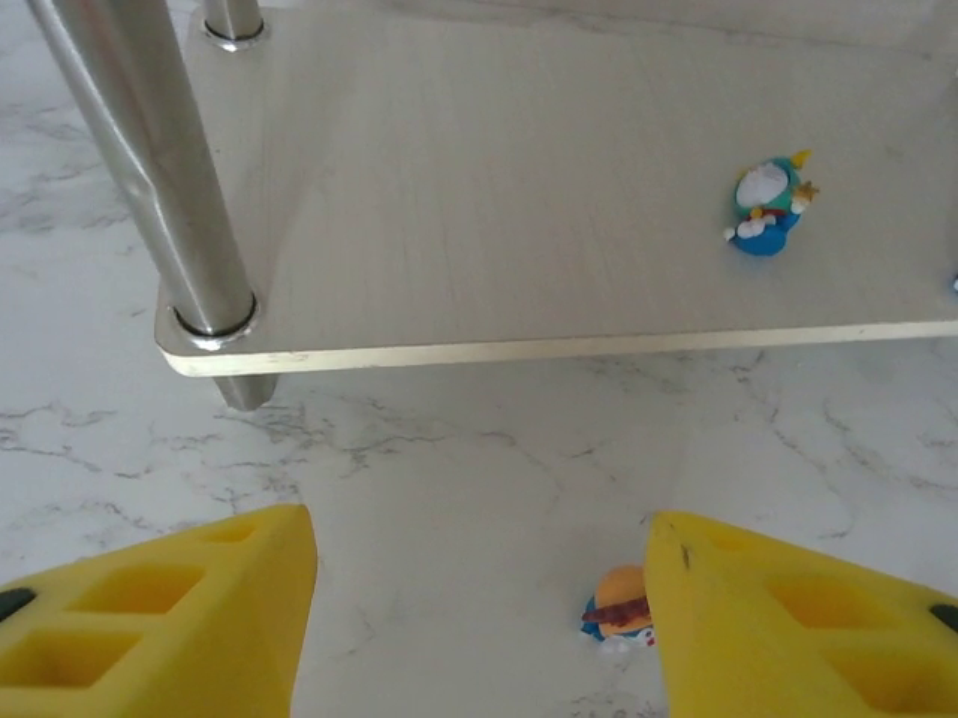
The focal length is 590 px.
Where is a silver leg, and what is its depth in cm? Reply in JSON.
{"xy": [114, 48], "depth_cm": 11.1}
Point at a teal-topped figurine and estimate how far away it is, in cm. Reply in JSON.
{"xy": [770, 198], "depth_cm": 25.8}
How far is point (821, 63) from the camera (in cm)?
36.0
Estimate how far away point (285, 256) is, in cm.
22.2
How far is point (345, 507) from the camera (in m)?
0.245
